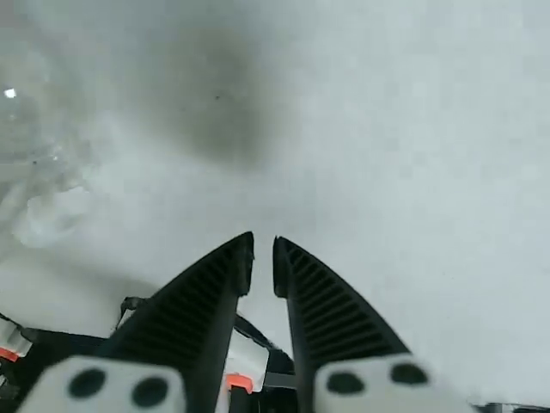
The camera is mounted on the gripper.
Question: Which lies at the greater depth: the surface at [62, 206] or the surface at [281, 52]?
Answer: The surface at [62, 206].

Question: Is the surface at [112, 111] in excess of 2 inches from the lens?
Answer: Yes.

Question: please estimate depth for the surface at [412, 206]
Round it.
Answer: 6 inches.

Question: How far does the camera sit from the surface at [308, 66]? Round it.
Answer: 5 inches.

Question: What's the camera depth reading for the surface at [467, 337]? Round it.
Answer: 8 inches.

